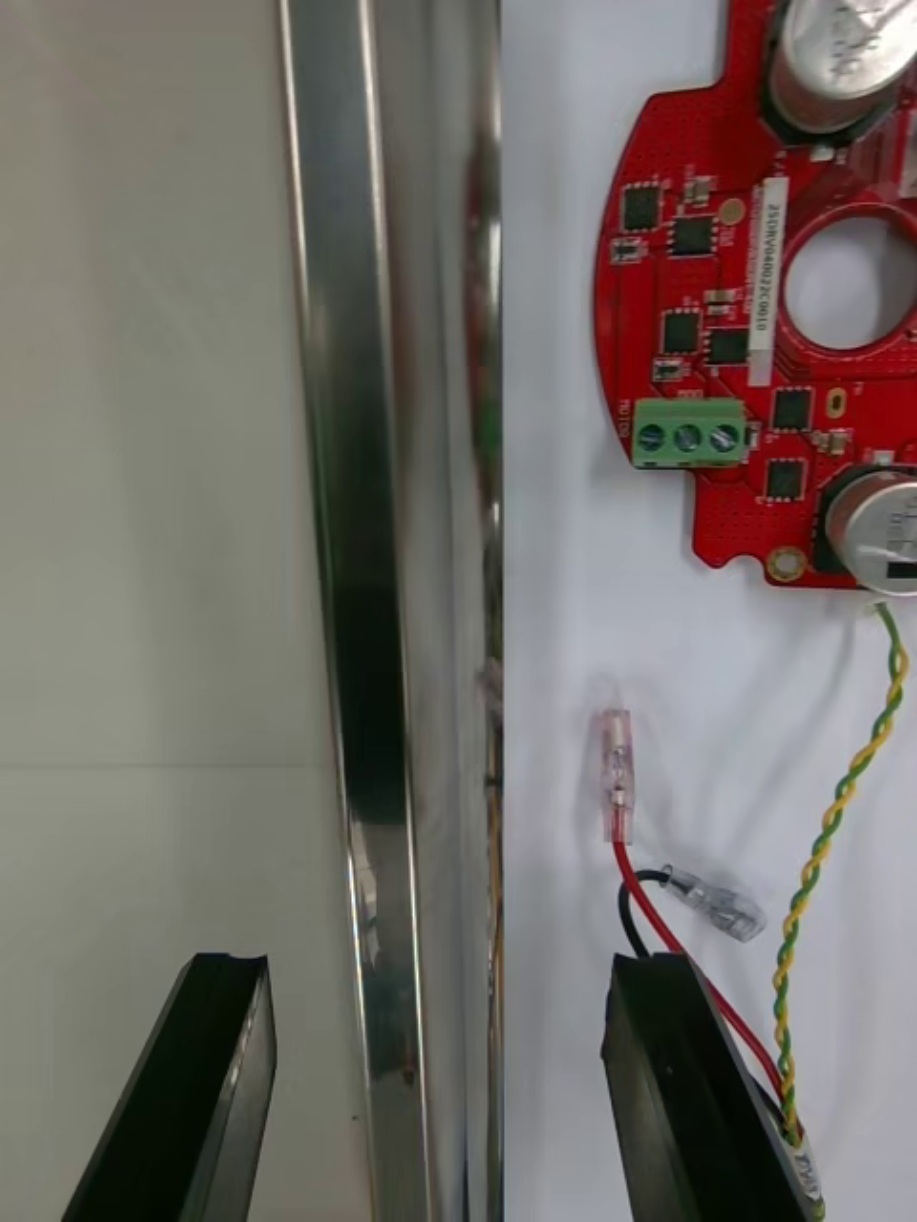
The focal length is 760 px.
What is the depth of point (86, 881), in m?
0.163
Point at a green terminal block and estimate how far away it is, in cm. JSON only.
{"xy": [658, 430], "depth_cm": 10.7}
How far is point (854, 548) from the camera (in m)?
0.101
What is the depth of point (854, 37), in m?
0.087
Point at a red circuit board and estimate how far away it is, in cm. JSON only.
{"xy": [721, 149], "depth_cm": 10.7}
